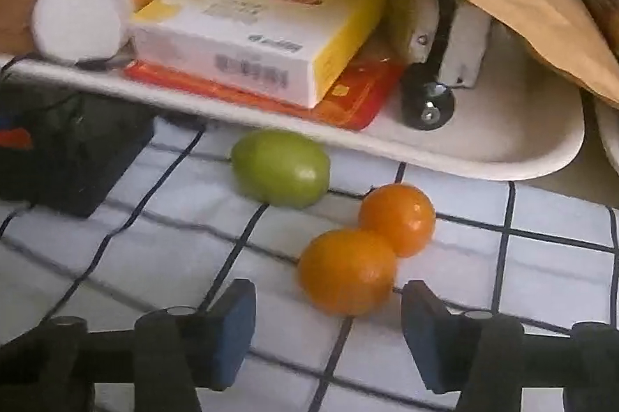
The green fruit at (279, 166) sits 192 mm from the camera.
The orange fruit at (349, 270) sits 158 mm from the camera.
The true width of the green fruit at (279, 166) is 38 mm.
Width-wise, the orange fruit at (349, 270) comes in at 31 mm.
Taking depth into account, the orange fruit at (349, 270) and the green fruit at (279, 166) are 53 mm apart.
